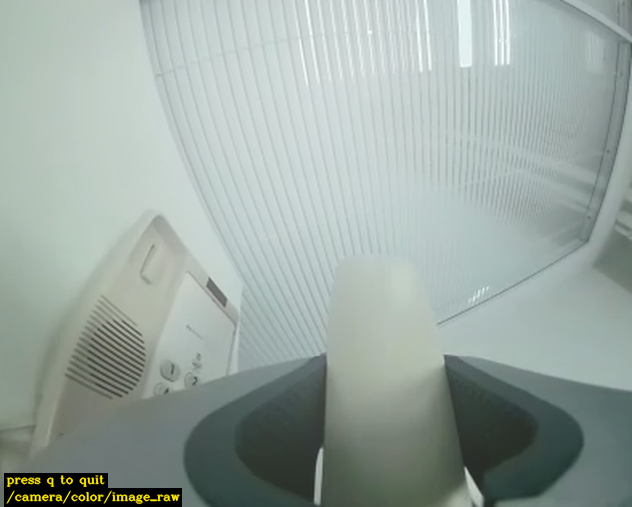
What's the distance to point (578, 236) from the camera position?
Looks like 80.7cm.
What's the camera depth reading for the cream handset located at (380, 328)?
It's about 9.7cm away.
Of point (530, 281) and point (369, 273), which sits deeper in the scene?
Point (530, 281), it's more distant.
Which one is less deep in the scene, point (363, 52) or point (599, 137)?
Point (363, 52) is closer to the camera.
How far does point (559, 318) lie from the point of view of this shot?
It's 77.1cm away.
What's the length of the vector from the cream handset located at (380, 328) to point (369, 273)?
approx 2.8cm
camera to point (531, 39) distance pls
34.2cm from the camera.
